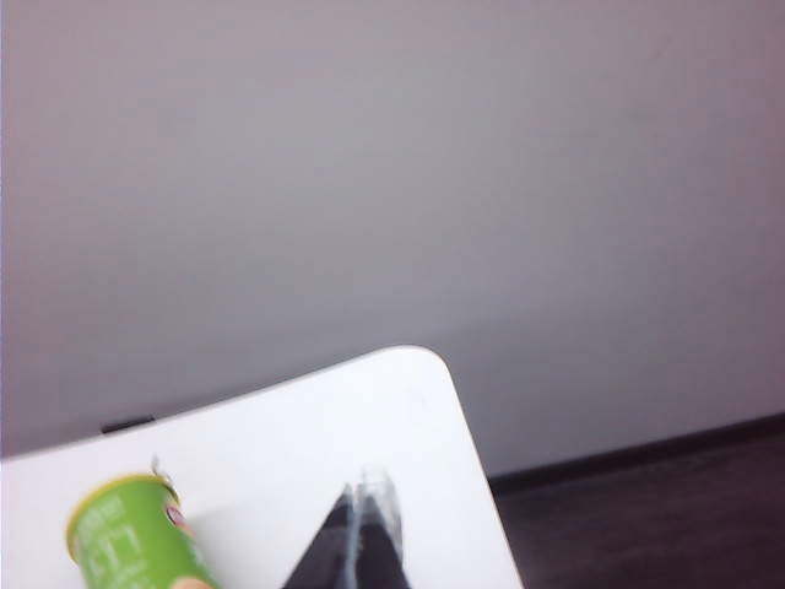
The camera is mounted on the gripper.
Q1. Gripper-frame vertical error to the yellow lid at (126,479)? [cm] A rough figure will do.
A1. 22 cm down

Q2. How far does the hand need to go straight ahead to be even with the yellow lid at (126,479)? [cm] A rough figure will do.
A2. 19 cm

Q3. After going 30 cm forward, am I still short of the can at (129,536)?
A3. No

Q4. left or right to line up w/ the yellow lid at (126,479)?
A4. Left

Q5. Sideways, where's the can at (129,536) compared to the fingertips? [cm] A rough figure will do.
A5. 15 cm left

